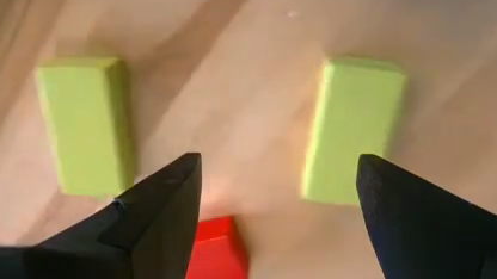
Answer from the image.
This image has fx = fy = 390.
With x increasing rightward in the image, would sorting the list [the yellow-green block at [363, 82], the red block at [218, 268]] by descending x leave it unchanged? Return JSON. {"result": "yes"}
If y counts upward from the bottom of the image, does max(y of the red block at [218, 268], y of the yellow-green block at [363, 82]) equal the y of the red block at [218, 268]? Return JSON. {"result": "no"}
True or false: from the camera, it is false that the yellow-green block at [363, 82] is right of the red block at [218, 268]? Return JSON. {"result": "false"}
